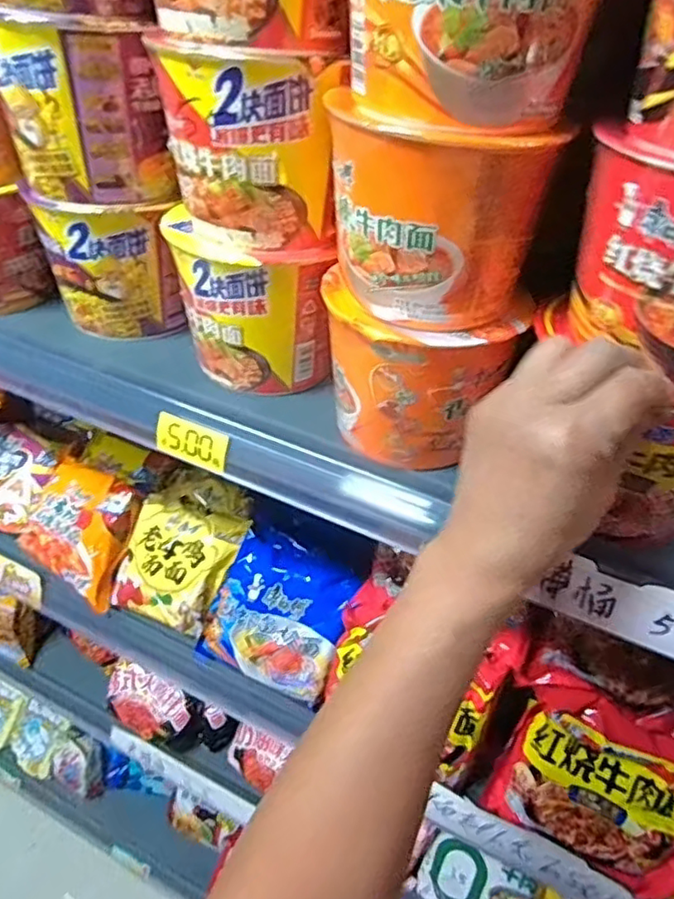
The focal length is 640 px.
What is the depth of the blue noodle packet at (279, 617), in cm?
67.0
